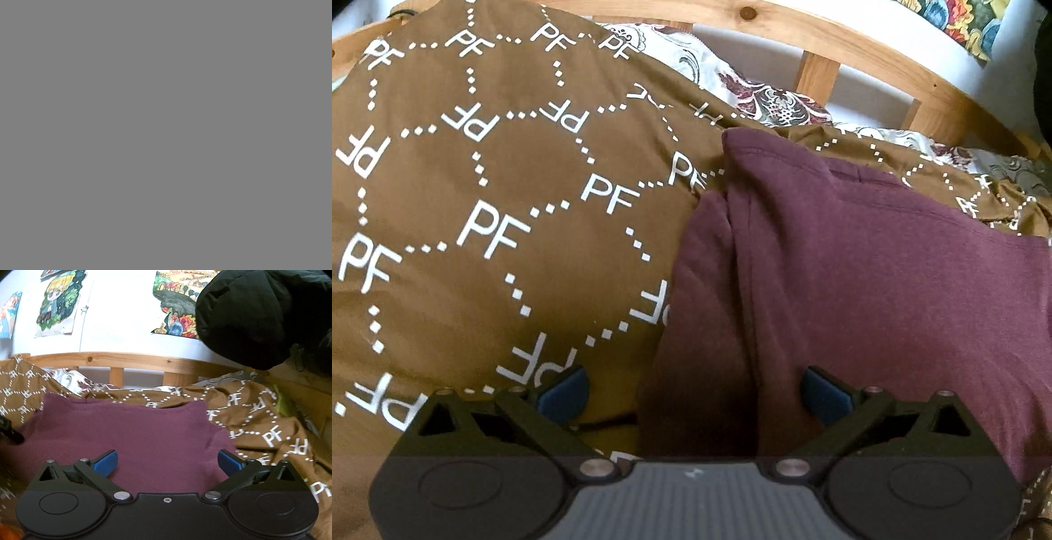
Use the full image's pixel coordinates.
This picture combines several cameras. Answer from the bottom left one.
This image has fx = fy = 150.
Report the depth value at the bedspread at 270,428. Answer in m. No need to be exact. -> 0.23 meters
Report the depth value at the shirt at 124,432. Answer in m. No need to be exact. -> 0.27 meters
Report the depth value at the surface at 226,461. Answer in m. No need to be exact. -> 0.11 meters
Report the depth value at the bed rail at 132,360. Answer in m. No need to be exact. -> 0.54 meters
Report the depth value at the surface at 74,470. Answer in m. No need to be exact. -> 0.08 meters
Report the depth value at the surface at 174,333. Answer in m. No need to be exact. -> 0.58 meters
